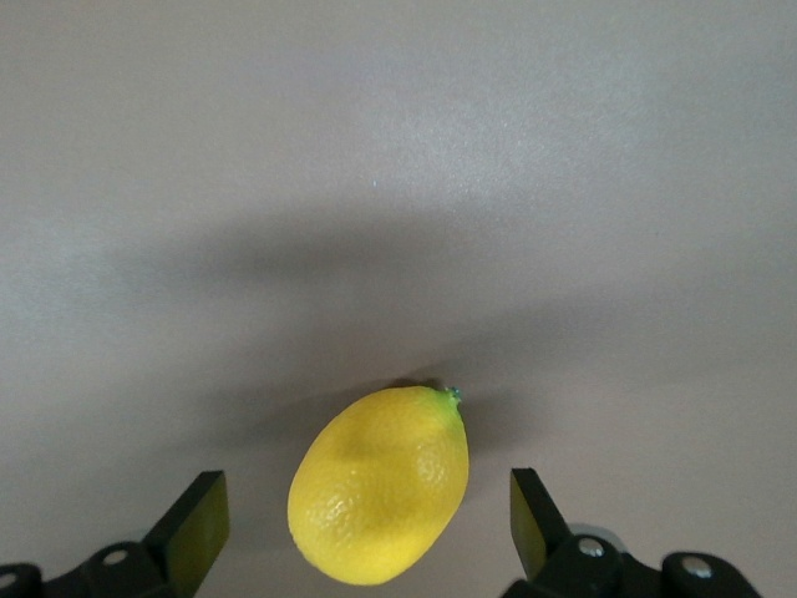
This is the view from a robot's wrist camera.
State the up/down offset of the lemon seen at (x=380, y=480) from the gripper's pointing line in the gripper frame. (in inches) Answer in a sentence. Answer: According to the wrist camera, the lemon seen at (x=380, y=480) sits relative to the claw's center line at 0.4 inches down.
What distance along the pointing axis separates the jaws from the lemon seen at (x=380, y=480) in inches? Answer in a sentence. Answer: The axial distance from the jaws to the lemon seen at (x=380, y=480) is 0.6 inches.
